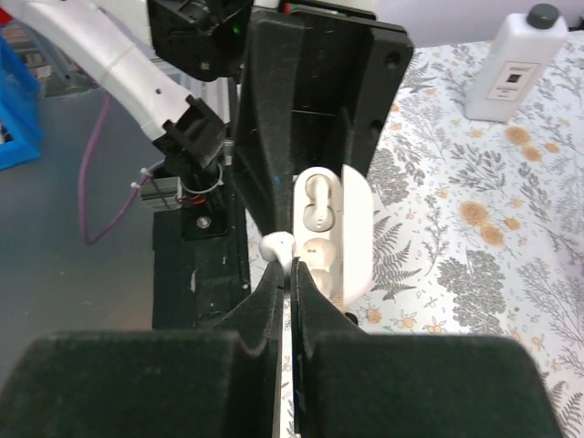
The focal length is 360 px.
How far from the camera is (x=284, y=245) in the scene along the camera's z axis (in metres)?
0.147

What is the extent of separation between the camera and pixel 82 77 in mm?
674

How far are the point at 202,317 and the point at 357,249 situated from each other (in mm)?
363

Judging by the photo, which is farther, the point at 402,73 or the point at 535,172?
the point at 535,172

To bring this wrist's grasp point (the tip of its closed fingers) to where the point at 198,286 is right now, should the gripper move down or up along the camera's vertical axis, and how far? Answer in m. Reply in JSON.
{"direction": "down", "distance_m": 0.067}

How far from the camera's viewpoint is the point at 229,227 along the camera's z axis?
0.527m

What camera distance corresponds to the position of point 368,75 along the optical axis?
0.168 meters

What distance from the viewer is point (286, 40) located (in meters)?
0.153

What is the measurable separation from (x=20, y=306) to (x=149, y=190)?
0.234m

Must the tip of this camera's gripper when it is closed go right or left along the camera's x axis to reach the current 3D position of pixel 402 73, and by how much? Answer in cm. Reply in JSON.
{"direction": "right", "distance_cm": 5.4}

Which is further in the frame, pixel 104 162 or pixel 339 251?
pixel 104 162

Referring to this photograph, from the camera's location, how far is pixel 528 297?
18.37 inches

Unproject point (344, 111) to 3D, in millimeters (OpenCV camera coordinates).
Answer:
(27, -58, 186)

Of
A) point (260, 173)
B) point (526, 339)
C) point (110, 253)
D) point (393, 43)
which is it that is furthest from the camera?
point (110, 253)

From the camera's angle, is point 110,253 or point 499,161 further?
point 499,161

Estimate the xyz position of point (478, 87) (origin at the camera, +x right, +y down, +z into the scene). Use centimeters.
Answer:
(29.8, -21.7, 56.8)

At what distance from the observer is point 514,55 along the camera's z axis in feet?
1.632

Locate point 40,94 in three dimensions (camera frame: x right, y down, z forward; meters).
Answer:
(-0.480, -0.245, 0.676)

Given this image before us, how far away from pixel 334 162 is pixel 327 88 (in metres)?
0.039

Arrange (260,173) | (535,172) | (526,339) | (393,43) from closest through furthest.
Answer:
(393,43), (260,173), (526,339), (535,172)

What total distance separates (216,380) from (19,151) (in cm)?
69.7

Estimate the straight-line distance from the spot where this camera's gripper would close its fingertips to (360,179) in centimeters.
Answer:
5.4

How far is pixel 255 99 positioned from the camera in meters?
0.163

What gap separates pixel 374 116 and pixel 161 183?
1.524 ft

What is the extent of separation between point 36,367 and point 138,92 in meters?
0.431

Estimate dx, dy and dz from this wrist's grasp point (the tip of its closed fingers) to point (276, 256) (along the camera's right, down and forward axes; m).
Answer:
(-0.005, -0.006, -0.005)

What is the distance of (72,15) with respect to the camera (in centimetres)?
36.1
